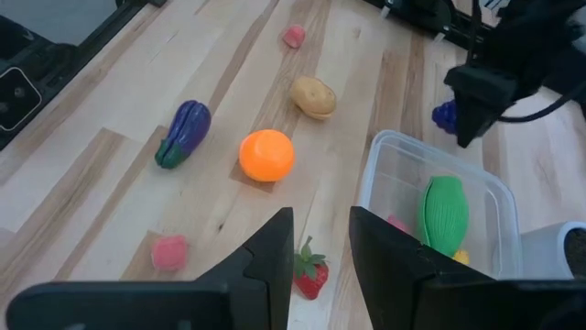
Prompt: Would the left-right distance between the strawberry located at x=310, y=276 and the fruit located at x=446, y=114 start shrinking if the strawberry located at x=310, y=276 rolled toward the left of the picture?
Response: No.

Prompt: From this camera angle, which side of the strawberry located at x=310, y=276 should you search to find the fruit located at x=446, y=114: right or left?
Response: Right.

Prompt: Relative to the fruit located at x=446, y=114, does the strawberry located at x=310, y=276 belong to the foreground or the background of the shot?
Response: The foreground.

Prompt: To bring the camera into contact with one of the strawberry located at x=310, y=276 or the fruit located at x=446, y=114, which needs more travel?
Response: The fruit.

